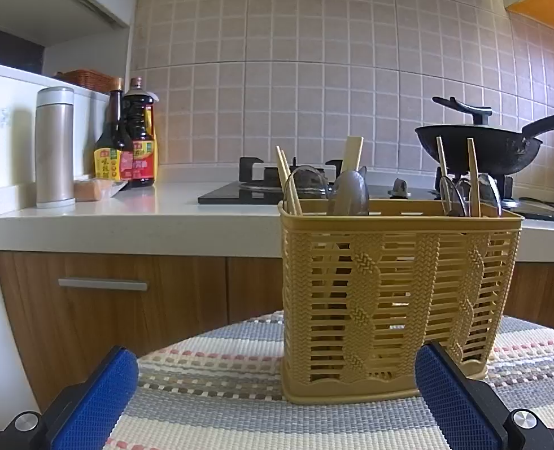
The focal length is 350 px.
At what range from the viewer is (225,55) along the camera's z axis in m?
0.924

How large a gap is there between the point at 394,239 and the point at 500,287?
0.359 feet

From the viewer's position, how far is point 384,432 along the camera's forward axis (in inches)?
8.02

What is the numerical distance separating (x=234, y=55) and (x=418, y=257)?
0.905 m

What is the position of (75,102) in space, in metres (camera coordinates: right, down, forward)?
(-0.456, -0.289, 0.662)

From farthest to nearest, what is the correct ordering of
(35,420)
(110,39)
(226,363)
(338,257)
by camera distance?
(110,39) → (226,363) → (338,257) → (35,420)

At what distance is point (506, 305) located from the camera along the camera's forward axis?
43.6 centimetres

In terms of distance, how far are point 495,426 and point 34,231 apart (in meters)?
0.528

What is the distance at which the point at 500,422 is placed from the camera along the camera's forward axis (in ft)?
0.191

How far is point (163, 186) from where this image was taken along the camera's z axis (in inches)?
31.84

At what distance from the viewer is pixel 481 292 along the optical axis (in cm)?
22.7

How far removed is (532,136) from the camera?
0.515 metres

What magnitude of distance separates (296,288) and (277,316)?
0.172 m

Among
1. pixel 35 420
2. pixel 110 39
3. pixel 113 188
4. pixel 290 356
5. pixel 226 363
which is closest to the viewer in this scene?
pixel 35 420

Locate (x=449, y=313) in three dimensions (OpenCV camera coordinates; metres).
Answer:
(0.127, 0.063, 0.226)

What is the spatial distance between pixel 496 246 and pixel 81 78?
0.930m

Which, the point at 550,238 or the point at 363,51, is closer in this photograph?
the point at 550,238

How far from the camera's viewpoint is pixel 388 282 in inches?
8.57

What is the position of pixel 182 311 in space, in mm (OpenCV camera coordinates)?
(-125, 112, 434)

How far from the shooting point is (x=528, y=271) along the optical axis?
0.421 meters

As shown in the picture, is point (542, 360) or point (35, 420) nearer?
point (35, 420)

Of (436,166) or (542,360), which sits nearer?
(542,360)

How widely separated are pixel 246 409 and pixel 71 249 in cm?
32.9
